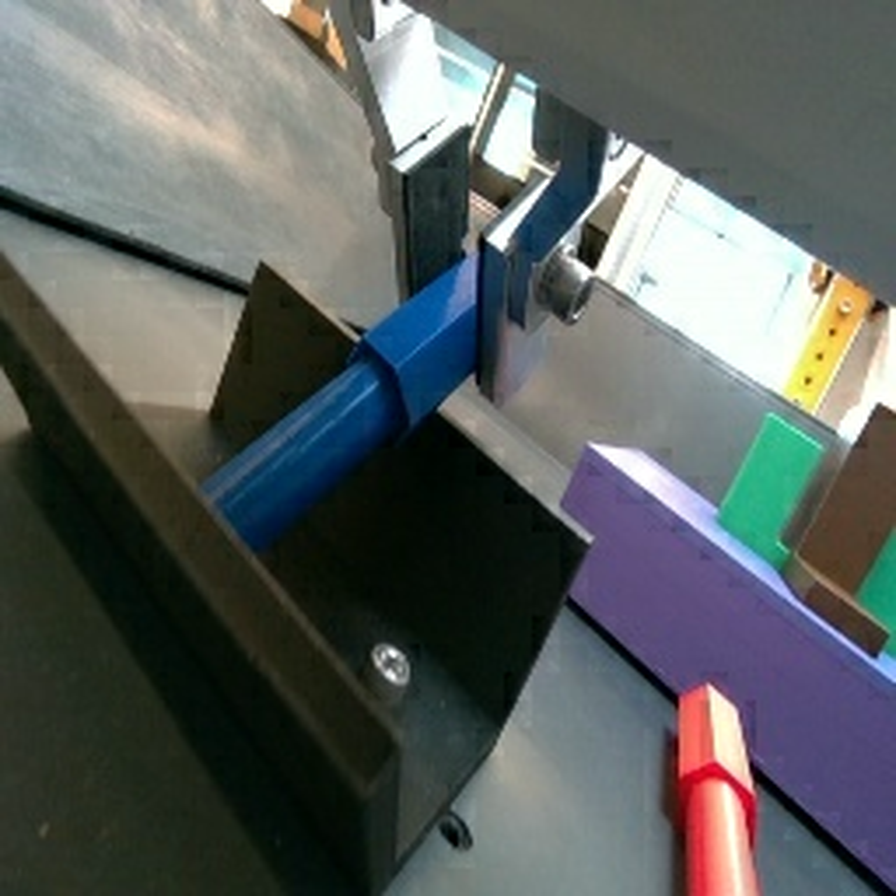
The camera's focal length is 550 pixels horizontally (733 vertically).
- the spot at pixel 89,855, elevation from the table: 0.0 in.
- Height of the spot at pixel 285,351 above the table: 1.3 in.
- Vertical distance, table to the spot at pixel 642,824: 0.0 in.
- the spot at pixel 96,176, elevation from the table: 0.8 in.
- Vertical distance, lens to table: 2.9 in.
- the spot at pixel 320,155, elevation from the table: 3.5 in.
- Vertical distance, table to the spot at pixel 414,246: 2.9 in.
